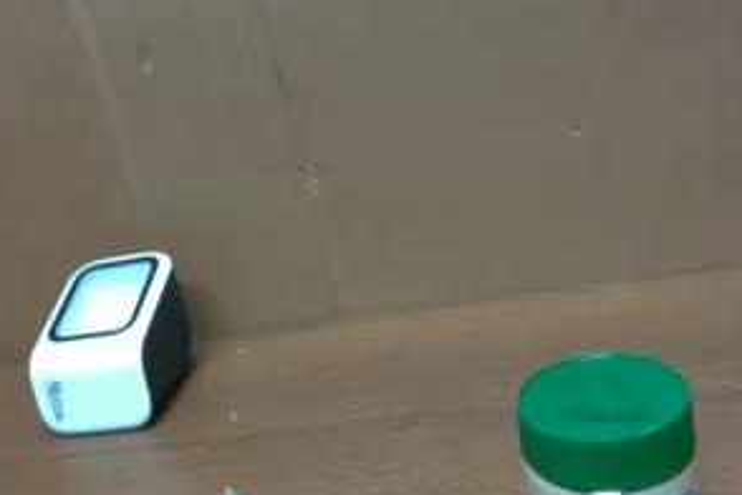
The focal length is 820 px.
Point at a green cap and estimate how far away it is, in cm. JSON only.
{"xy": [604, 405], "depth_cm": 31.5}
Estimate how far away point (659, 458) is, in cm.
29.8
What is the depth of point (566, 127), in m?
0.562
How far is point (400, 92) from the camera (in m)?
0.576
